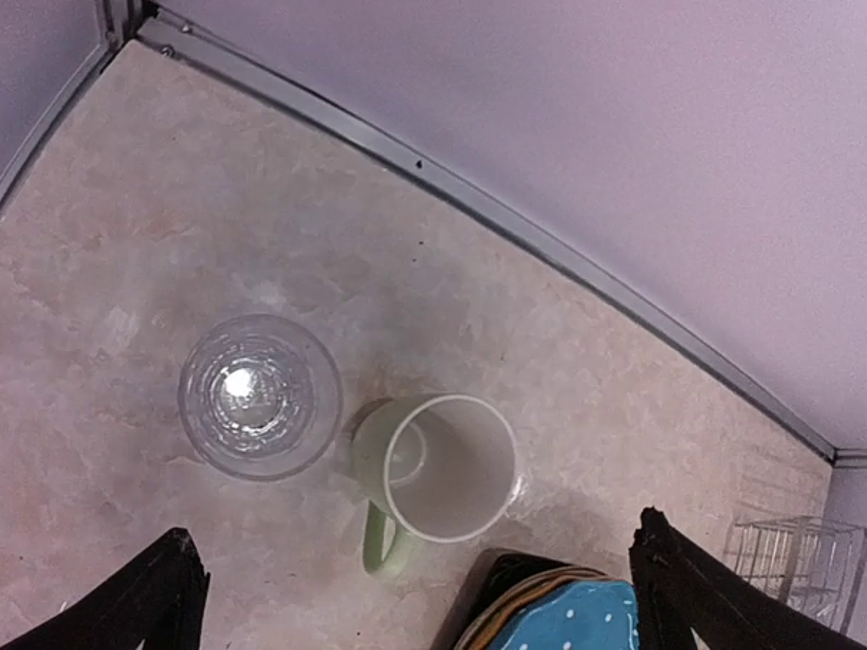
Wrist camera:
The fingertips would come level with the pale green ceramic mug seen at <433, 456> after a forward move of 0.206m.
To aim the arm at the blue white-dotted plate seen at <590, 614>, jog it 0.142m right and 0.277m down.
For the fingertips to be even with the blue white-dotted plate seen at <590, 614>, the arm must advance 0.128m.
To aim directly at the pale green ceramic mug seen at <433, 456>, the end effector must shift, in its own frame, down.
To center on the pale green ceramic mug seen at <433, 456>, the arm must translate right.
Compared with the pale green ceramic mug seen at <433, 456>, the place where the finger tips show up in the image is lower.
